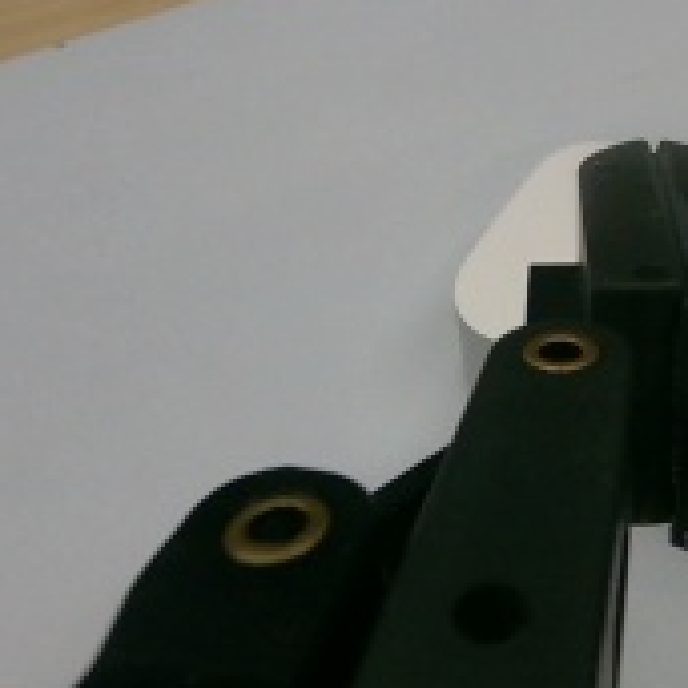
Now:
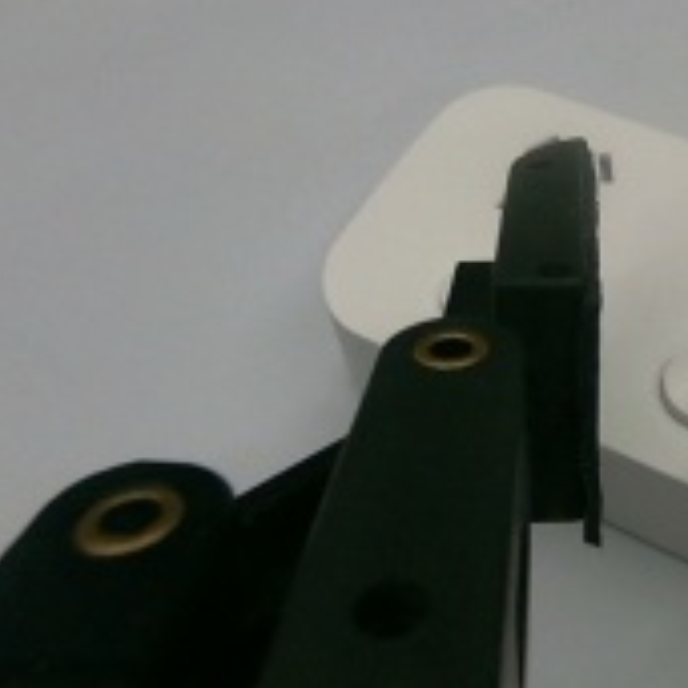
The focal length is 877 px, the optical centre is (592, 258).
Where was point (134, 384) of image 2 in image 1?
[287, 389]
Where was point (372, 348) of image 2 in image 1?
[497, 348]
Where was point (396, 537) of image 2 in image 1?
on the gripper
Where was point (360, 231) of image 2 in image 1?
[482, 257]
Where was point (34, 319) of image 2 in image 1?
[200, 338]
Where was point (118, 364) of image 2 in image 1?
[273, 373]
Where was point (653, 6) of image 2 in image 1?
out of view
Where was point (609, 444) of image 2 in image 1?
out of view
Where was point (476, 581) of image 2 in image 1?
on the gripper
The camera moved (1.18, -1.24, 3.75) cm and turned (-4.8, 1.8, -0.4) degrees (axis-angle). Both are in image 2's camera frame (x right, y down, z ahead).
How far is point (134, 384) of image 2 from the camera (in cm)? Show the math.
Match in image 1: (287, 389)
Lens distortion: small
Without the rotation = (287, 389) rotated by (4.8, -1.8, 0.4) degrees = (258, 313)
Disparity in x = 258 − 134 = 124 px
Pixels from centre = 258 − 592 = -334 px
Depth = (focal length × move right − pixels from centre × move ahead) / disparity = (877 × 1.18 − (-334) × 3.75) / 124 = (1034.86 − (-1252.5)) / 124 = 2287.36 / 124 = 18.4 cm
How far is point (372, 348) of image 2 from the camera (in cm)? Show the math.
Match in image 1: (497, 348)
Lens distortion: small
Without the rotation = (497, 348) rotated by (4.8, -1.8, 0.4) degrees = (469, 274)
Disparity in x = 469 − 372 = 97 px
Pixels from centre = 469 − 592 = -123 px
Depth = (focal length × move right − pixels from centre × move ahead) / disparity = (877 × 1.18 − (-123) × 3.75) / 97 = (1034.86 − (-461.25)) / 97 = 1496.11 / 97 = 15.4 cm
